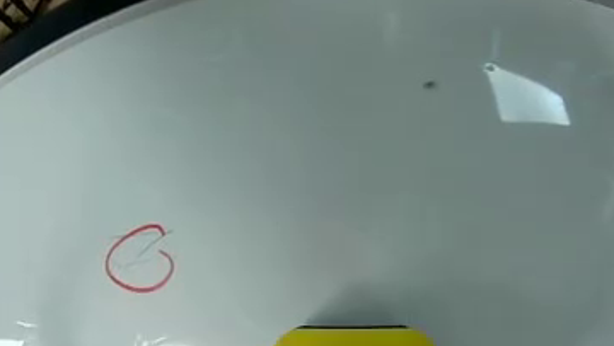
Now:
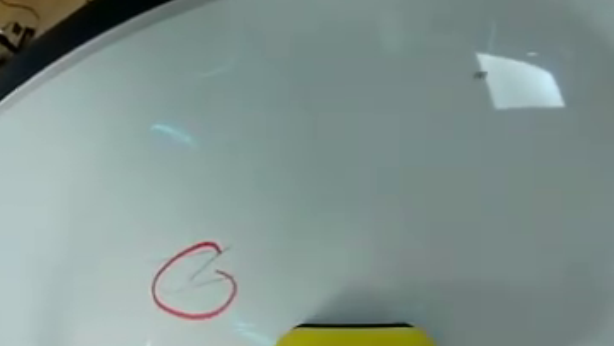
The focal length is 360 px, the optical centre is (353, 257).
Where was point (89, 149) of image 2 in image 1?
[90, 128]
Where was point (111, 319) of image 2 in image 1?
[95, 296]
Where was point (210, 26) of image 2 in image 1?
[218, 16]
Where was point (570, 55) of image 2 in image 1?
[575, 75]
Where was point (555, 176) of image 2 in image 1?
[544, 196]
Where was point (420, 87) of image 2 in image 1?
[417, 95]
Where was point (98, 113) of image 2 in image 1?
[101, 93]
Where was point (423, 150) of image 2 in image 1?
[413, 159]
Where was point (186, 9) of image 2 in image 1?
out of view
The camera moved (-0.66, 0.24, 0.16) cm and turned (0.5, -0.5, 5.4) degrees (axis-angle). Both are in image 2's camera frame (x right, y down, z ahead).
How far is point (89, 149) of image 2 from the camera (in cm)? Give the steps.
Match in image 1: (90, 128)
Lens distortion: too large to triangulate
Depth ≈ 14.0 cm
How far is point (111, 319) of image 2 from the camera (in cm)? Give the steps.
Match in image 1: (95, 296)
Lens distortion: too large to triangulate
Depth ≈ 13.1 cm
